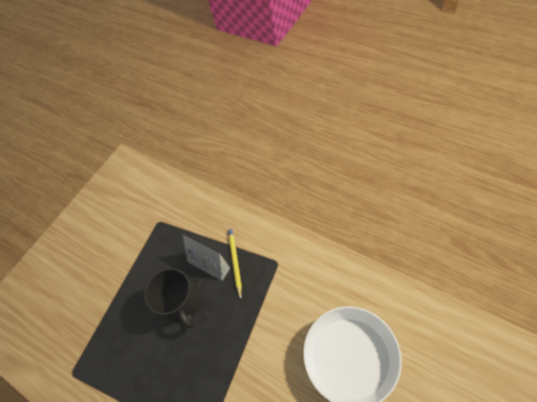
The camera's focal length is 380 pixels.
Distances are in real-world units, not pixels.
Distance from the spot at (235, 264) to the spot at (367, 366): 28.9 centimetres
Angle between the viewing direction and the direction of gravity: 30 degrees
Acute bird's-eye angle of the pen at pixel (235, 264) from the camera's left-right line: 79 degrees
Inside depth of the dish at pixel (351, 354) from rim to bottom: 3.5 centimetres
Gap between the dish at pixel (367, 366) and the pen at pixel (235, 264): 14.4 centimetres
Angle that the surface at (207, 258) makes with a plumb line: 20 degrees
